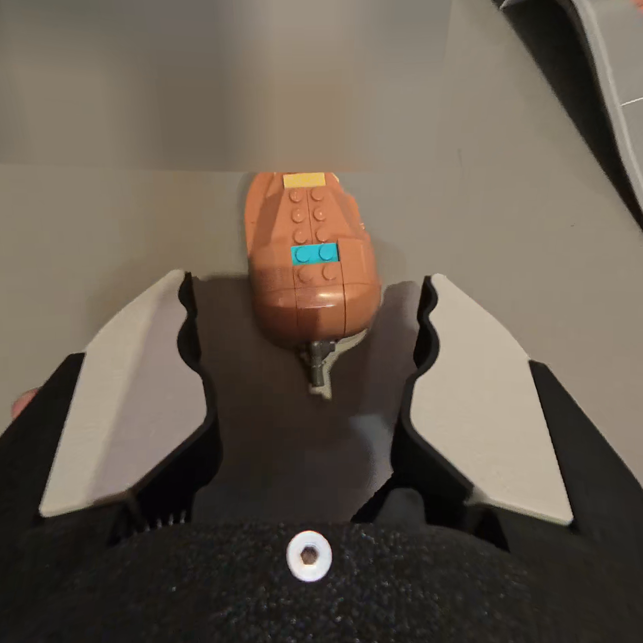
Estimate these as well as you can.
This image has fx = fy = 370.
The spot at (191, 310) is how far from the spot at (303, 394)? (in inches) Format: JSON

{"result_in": 2.3}

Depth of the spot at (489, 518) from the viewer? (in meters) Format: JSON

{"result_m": 0.064}

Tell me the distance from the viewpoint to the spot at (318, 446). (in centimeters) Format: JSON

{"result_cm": 14.7}

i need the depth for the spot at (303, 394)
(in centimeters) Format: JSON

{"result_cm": 15.0}

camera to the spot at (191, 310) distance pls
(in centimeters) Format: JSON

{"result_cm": 11.4}

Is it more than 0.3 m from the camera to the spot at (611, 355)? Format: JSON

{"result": false}

